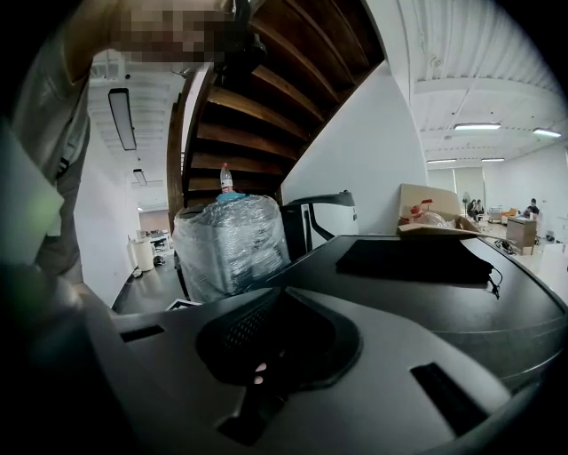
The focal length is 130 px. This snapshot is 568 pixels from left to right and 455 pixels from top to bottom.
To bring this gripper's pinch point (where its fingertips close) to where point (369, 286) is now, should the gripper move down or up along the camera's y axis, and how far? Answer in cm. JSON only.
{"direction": "down", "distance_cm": 6.0}

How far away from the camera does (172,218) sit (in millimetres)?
1058

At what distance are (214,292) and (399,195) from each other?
159.7cm

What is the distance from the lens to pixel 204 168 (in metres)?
1.057

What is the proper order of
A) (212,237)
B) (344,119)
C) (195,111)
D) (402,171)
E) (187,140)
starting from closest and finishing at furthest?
(212,237)
(195,111)
(187,140)
(402,171)
(344,119)

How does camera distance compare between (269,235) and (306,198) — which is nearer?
(269,235)

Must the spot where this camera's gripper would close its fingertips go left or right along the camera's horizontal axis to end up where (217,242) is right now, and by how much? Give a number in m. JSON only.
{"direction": "left", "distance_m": 0.257}

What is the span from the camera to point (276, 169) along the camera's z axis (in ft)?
5.475

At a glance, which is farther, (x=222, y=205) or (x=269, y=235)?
(x=269, y=235)

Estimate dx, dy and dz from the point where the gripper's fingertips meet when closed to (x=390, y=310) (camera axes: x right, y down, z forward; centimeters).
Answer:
(15.1, 6.6, 3.0)

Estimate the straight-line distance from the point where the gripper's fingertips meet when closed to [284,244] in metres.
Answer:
0.667

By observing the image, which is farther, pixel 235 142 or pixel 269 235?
pixel 235 142

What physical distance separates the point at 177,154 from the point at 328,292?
1.633 meters

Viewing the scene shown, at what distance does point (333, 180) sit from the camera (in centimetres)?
144.0

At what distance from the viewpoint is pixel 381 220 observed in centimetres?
118.9

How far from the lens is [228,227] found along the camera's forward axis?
1.678ft

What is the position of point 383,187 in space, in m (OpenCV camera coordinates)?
(0.968, -0.358, 1.118)

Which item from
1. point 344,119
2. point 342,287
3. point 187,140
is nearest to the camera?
point 342,287

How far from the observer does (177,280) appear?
197.5 centimetres

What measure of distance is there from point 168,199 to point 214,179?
20.52 inches

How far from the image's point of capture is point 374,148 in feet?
3.549

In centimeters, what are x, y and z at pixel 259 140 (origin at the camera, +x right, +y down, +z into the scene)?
(-25.2, -81.8, 119.3)

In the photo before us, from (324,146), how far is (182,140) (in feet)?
5.127

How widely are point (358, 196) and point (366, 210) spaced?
0.521ft

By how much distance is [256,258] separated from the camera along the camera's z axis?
1.925ft

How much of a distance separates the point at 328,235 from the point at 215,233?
79.7 centimetres

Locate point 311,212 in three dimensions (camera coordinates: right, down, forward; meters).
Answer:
(0.216, -0.087, 1.063)
